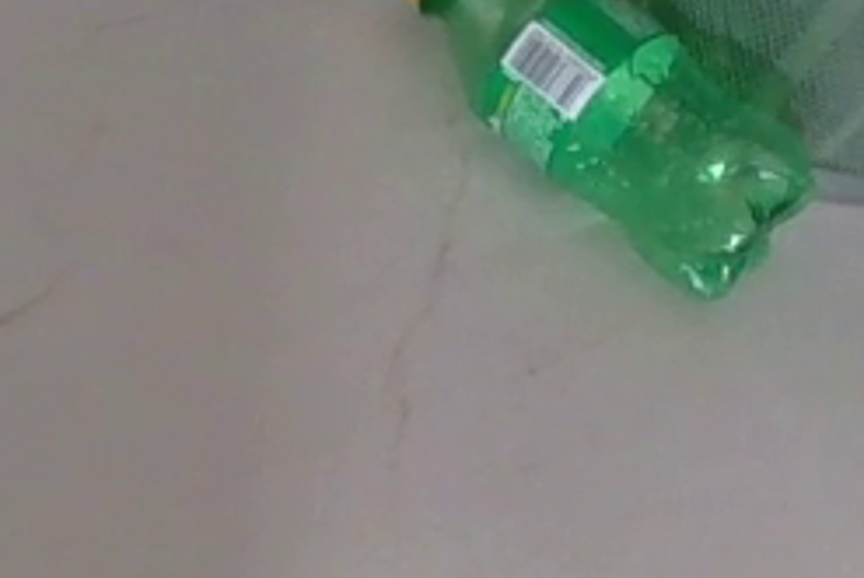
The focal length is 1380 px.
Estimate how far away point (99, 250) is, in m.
0.41
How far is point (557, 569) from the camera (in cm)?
38.6
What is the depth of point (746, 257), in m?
0.44
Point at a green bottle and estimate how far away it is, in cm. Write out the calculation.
Pixel: (571, 71)
Edges: (531, 161), (649, 18)
Size in pixels = √((649 - 531)² + (161 - 18)²) = 185 px
Physical size ≈ 5.9 cm
Depth = focal length · physical size / size in pixels = 1380 · 5.9 / 185 = 44.0 cm
